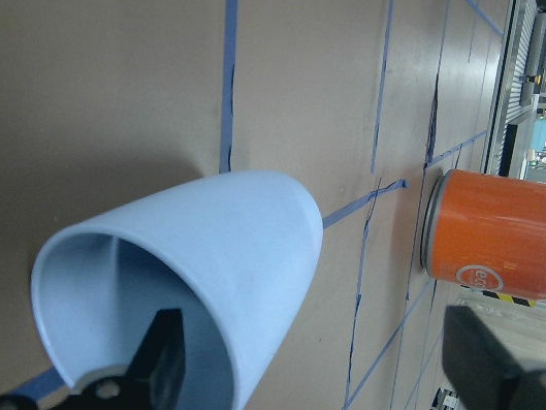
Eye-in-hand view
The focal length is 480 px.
cup visible? (yes/no) yes
